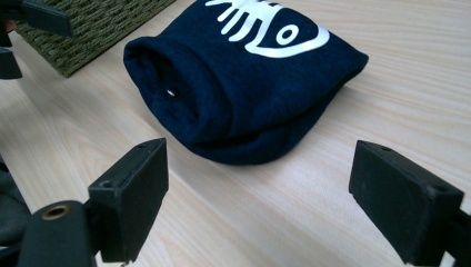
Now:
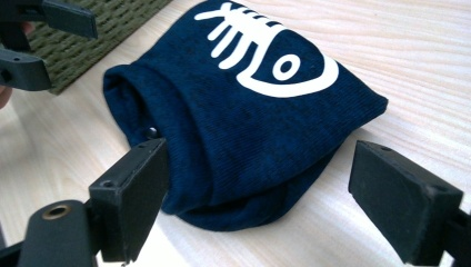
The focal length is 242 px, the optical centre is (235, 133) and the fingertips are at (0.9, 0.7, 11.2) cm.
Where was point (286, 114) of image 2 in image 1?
[288, 68]
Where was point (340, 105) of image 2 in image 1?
[332, 57]
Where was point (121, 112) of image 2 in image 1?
[142, 77]
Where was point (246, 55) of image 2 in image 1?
[252, 29]
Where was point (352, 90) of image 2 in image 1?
[341, 47]
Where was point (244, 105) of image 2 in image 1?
[253, 64]
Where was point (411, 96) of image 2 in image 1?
[386, 63]
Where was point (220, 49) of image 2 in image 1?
[229, 27]
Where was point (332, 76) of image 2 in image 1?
[325, 37]
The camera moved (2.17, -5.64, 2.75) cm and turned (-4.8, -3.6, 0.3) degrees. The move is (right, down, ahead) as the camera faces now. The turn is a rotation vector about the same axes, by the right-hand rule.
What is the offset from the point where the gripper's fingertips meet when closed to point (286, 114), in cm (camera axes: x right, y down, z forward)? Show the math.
In image 1: (288, 68)
Lens distortion: small
With the camera's turn undone = (288, 68) rotated by (4.8, 3.6, -0.3) degrees = (305, 44)
Parallax in y = 44 - 114 = -70 px
Pixels from centre = 44 - 133 = -89 px
Depth = (focal length * move down - pixels from centre * move ahead) / parallax = (242 * (-5.64) - (-89) * 2.75) / (-70) = (-1364.88 - (-244.75)) / (-70) = -1120.13 / (-70) = 16.0 cm
Right of the camera = (x - centre x) * depth / focal length = (286 - 235) * 16.0 / 242 = 3.4 cm
Down from the camera = (y - centre y) * depth / focal length = (114 - 133) * 16.0 / 242 = -1.3 cm
From the fingertips = (right, down, depth) - fingertips = (3.4, -1.3, 16.0) - (0.9, 0.7, 11.2) = (2.5, -2.0, 4.8) cm
If I closed now, would that point be between the fingertips? no
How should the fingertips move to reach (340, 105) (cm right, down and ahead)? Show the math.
In image 1: (332, 57)
Lens distortion: small
With the camera's turn undone = (332, 57) rotated by (4.8, 3.6, -0.3) degrees = (353, 31)
Parallax in y = 31 - 105 = -74 px
Pixels from centre = 31 - 133 = -102 px
Depth = (focal length * move down - pixels from centre * move ahead) / parallax = (242 * (-5.64) - (-102) * 2.75) / (-74) = (-1364.88 - (-280.5)) / (-74) = -1084.38 / (-74) = 14.7 cm
Right of the camera = (x - centre x) * depth / focal length = (340 - 235) * 14.7 / 242 = 6.4 cm
Down from the camera = (y - centre y) * depth / focal length = (105 - 133) * 14.7 / 242 = -1.7 cm
From the fingertips = (right, down, depth) - fingertips = (6.4, -1.7, 14.7) - (0.9, 0.7, 11.2) = (5.5, -2.4, 3.5) cm
If I closed now, would that point be between the fingertips? no
